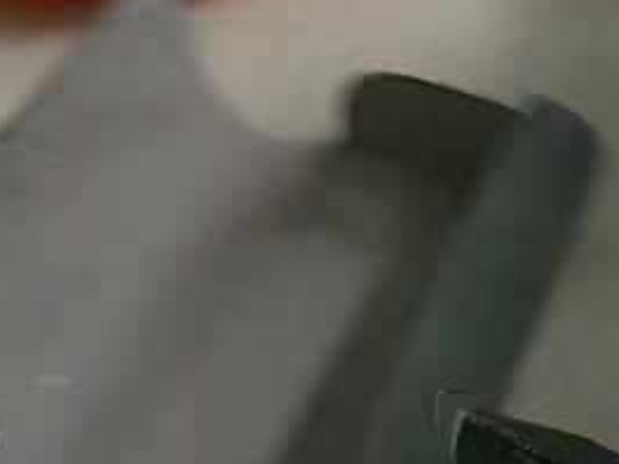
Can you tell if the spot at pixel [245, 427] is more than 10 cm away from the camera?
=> yes
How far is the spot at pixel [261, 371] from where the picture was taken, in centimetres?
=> ~19.9 cm
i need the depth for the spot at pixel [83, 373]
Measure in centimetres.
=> ~19.6 cm
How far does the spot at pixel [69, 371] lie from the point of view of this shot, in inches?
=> ~7.7 in
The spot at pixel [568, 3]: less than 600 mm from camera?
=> yes
